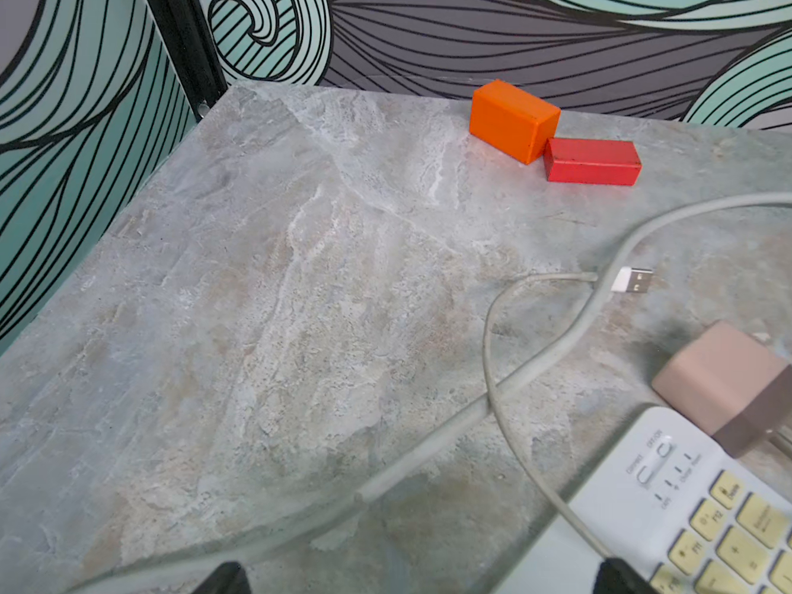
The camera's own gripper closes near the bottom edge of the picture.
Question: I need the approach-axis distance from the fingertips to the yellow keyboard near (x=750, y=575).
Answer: About 3.5 cm

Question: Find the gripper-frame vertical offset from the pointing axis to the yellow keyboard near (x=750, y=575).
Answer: Down 4.8 cm

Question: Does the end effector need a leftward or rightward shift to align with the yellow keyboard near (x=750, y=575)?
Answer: Right

